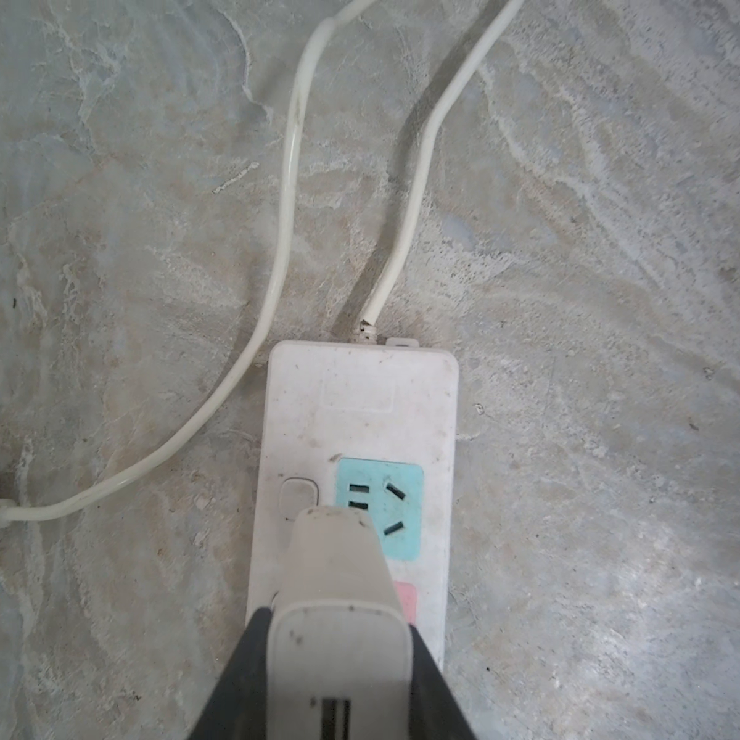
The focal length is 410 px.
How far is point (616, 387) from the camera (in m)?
0.181
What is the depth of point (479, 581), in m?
0.180
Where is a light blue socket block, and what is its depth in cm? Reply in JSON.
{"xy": [390, 510], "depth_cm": 16.0}
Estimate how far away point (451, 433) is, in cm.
16.2
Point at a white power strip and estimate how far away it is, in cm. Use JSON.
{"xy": [362, 404], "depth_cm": 16.7}
